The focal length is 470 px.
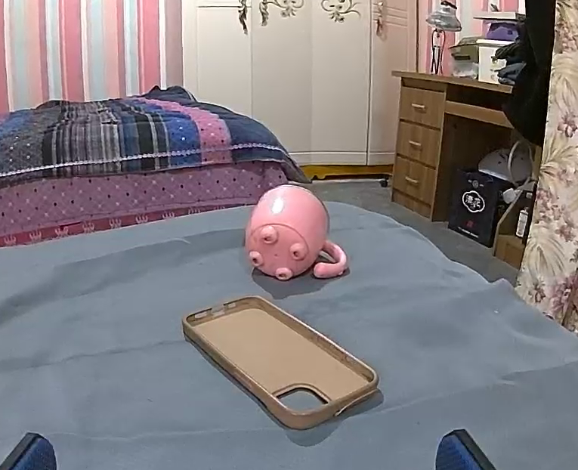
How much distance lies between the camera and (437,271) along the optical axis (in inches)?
18.05

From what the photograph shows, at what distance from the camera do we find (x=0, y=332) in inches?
12.53

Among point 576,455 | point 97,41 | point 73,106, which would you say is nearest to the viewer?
point 576,455

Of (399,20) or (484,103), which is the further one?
(399,20)

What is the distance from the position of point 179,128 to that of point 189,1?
1495mm

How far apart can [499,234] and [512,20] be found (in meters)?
1.051

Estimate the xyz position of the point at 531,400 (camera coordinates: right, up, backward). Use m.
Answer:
(0.173, -0.107, -0.280)

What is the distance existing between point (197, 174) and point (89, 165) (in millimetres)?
297

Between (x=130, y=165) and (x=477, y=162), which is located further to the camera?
(x=477, y=162)

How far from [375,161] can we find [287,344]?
2.901 meters

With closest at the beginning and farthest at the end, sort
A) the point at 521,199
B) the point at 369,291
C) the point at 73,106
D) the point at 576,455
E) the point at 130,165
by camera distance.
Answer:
the point at 576,455 < the point at 369,291 < the point at 130,165 < the point at 521,199 < the point at 73,106

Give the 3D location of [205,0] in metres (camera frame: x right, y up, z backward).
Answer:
(-0.431, 1.349, -2.390)

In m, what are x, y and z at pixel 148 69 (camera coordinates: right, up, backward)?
(-0.921, 1.159, -2.954)

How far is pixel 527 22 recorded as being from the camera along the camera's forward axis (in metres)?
1.378

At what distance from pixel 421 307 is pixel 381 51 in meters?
2.848

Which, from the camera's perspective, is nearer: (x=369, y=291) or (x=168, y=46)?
(x=369, y=291)

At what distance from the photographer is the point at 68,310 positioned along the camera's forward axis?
35.8 cm

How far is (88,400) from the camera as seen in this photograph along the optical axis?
0.261m

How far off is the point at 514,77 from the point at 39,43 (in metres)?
2.746

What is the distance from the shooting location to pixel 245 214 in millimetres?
565

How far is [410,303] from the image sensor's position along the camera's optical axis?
39.6 cm

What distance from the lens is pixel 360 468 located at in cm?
22.5

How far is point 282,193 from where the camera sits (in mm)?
451
